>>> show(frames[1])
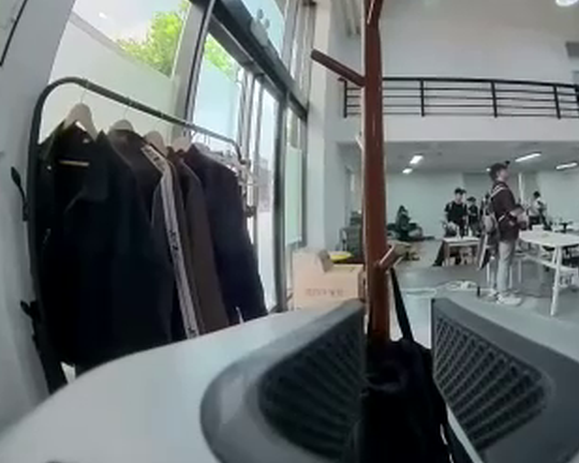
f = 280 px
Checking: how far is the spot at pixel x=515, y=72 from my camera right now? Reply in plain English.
The depth is 3.51 metres.
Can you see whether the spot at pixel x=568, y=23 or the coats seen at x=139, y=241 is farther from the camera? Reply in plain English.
Farther: the spot at pixel x=568, y=23
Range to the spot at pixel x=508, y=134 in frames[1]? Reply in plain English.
Roughly 3.80 metres from the viewpoint.
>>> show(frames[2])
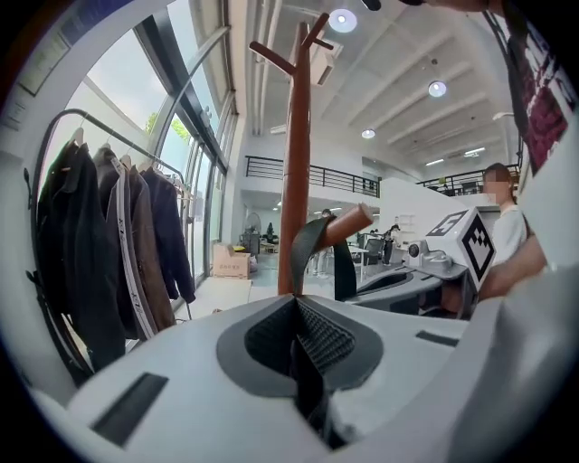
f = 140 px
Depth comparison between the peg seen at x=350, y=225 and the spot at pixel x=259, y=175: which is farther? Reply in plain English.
That's the spot at pixel x=259, y=175.
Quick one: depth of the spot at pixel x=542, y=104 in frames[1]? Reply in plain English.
It's 3.45 metres away.
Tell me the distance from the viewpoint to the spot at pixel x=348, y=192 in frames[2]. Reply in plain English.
Maybe 5.28 metres.
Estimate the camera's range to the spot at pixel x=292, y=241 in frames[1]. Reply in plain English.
Its depth is about 3.73 metres.
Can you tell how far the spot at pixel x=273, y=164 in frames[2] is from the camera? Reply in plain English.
It's roughly 4.63 metres from the lens.
